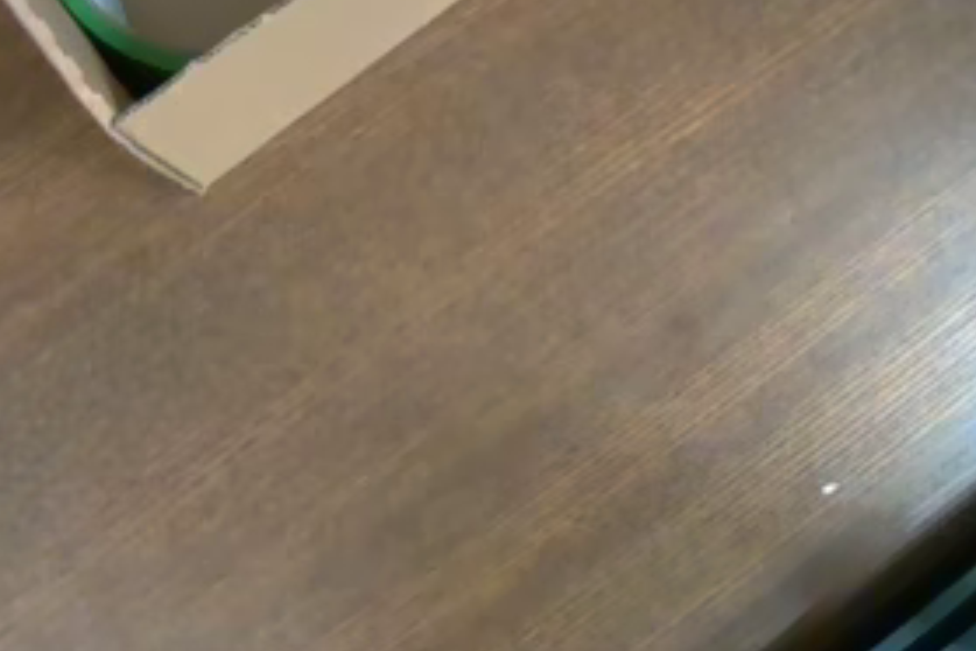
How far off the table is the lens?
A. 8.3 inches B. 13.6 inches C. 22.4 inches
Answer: B
